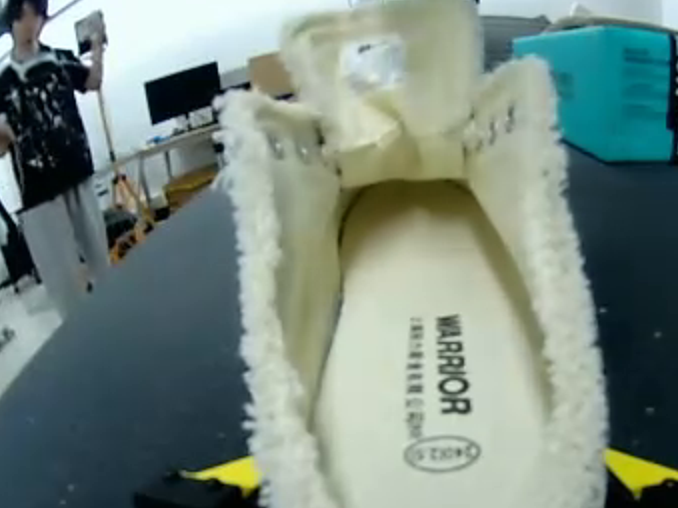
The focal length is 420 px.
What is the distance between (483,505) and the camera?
0.224 feet

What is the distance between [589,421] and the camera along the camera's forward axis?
0.060 metres

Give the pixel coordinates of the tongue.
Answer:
(381,65)

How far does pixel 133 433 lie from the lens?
15.0 cm

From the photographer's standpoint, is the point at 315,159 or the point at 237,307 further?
the point at 237,307

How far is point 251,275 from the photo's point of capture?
0.102m

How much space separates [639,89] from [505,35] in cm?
290.1

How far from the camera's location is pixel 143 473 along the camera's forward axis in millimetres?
129

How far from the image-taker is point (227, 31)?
3156mm

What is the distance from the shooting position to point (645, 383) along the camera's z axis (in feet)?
0.368

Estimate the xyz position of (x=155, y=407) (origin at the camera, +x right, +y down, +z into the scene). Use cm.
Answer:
(-8.3, 6.2, 16.2)

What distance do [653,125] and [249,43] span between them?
349.0 cm

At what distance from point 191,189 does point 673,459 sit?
3200mm

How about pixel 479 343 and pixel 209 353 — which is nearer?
pixel 479 343

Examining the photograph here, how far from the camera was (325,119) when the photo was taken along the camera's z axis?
6.35 inches

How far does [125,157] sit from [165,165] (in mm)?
543

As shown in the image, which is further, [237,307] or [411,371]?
[237,307]

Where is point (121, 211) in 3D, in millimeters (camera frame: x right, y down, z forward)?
(-1437, -302, 2467)
